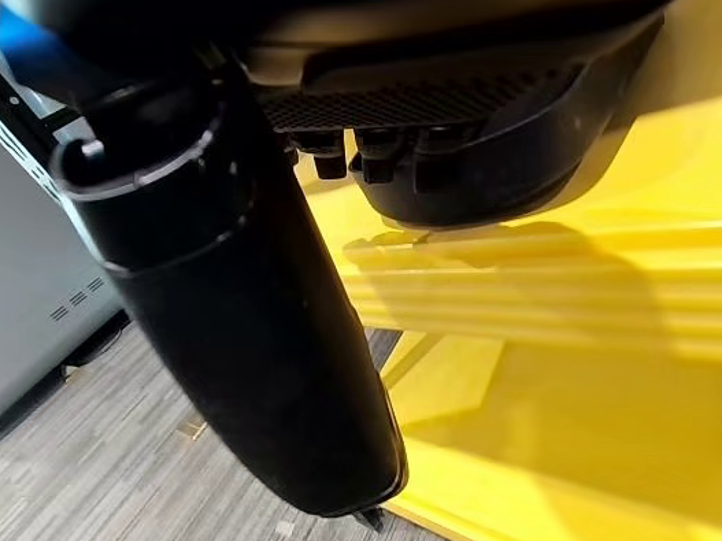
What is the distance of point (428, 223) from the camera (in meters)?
0.21

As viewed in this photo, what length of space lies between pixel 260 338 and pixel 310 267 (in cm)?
1.4

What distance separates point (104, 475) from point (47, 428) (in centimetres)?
53.9

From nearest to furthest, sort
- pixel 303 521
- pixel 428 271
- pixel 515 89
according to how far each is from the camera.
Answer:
pixel 515 89 → pixel 428 271 → pixel 303 521

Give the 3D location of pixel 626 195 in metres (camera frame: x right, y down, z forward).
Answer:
(0.110, -0.031, 0.178)

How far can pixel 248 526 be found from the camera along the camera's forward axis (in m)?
0.83

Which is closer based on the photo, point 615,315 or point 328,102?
point 328,102

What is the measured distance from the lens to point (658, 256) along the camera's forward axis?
16.0 centimetres

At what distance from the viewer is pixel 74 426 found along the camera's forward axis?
138.0cm

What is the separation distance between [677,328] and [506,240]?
0.238 ft

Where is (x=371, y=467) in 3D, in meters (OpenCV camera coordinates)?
(0.002, 0.039, 0.081)

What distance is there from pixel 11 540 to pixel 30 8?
1532 mm

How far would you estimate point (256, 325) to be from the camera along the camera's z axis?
0.06 metres

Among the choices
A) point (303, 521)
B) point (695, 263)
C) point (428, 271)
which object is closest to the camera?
point (695, 263)

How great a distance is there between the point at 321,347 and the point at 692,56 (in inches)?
10.80

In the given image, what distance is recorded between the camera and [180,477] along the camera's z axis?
997 mm

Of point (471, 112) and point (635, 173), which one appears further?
point (635, 173)

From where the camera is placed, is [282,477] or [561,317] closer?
[282,477]

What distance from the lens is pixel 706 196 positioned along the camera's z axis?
0.521ft

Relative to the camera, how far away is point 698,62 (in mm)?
224

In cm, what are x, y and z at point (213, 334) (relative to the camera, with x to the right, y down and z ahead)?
(-2.3, 1.0, 6.2)

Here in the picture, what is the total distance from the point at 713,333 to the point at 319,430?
0.541 feet

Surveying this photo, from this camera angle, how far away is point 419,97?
69 mm
